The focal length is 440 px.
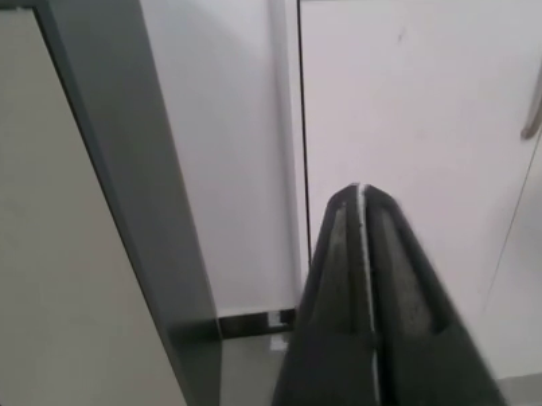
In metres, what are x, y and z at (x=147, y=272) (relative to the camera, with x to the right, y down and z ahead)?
(-0.149, 0.085, 0.557)

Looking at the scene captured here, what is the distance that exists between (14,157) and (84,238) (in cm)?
11.1

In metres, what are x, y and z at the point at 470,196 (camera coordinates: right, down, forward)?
(0.249, -0.008, 0.525)

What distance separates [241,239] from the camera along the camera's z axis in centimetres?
95.2

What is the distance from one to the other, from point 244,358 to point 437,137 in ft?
2.26

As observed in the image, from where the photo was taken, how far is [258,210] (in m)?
0.90

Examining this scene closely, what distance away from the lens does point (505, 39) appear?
408 millimetres

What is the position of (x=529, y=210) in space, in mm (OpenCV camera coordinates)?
(343, 9, 545)

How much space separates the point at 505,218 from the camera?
0.55m

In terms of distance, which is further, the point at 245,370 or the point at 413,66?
the point at 245,370

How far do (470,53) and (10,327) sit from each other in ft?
2.12

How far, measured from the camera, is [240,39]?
2.285ft

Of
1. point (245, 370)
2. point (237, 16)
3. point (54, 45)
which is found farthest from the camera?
point (245, 370)

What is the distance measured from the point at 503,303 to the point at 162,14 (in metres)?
0.69

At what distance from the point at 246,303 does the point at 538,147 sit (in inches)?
30.45

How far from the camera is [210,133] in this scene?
0.79 metres

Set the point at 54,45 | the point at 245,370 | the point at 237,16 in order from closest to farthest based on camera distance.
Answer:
the point at 54,45
the point at 237,16
the point at 245,370

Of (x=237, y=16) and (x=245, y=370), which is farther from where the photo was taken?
(x=245, y=370)

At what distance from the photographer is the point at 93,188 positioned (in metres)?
0.48

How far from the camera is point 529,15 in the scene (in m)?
0.40

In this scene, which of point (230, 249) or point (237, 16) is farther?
point (230, 249)

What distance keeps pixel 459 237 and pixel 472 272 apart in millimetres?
84

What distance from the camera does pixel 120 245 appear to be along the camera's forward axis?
1.718ft
